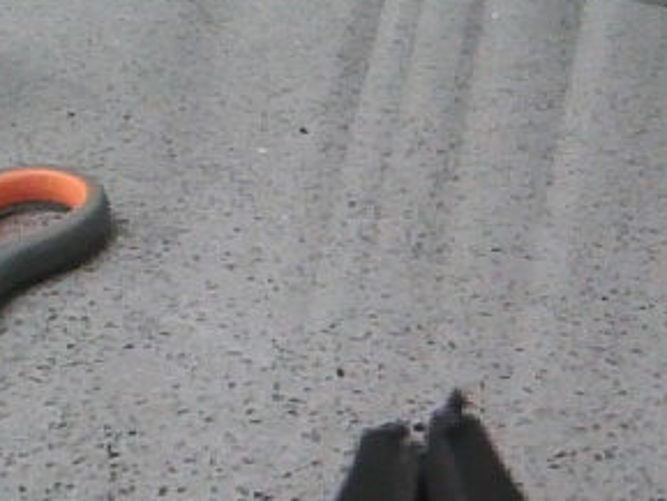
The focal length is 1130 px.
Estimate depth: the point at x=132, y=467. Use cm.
24.3 cm
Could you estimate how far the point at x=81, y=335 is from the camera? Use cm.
28.4 cm
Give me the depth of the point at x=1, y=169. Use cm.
33.5 cm
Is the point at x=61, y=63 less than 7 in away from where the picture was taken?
no
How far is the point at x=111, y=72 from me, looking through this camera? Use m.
0.451 m
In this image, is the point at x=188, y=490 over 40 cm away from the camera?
no
